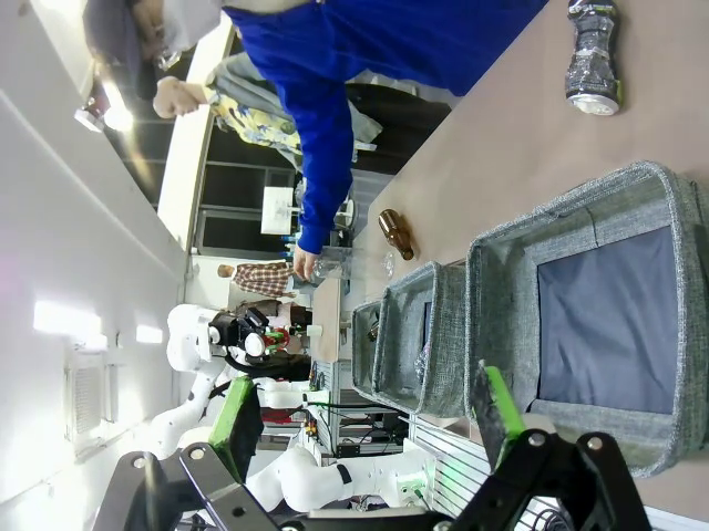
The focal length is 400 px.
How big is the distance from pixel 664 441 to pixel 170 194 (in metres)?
5.62

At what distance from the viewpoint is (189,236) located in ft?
16.90

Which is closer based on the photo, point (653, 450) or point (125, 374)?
point (653, 450)

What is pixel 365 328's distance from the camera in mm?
1079

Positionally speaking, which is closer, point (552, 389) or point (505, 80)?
point (552, 389)

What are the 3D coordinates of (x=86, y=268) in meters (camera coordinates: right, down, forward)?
(-2.019, -0.046, 2.569)

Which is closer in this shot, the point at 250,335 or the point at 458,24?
the point at 458,24

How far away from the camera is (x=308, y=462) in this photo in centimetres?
96.0

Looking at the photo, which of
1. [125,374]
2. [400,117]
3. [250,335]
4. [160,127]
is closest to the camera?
[250,335]

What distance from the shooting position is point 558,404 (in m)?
0.39

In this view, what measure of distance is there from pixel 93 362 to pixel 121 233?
47.74 inches

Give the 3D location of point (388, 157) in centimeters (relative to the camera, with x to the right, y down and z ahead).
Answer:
(12.6, -44.0, 146.8)

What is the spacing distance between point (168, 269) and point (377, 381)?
4.77 meters

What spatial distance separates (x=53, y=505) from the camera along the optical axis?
168.0 cm

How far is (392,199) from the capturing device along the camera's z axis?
107.2cm

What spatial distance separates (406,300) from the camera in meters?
0.80

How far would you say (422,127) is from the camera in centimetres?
145.8

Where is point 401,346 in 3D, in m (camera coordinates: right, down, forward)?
(0.096, 0.149, 0.813)

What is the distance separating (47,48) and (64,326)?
70.73 inches

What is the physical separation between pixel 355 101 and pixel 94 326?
264.4cm

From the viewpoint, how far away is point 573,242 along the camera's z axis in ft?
1.27

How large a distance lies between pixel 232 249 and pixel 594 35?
534.3 centimetres

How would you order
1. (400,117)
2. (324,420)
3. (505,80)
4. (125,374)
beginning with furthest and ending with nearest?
(125,374) → (324,420) → (400,117) → (505,80)
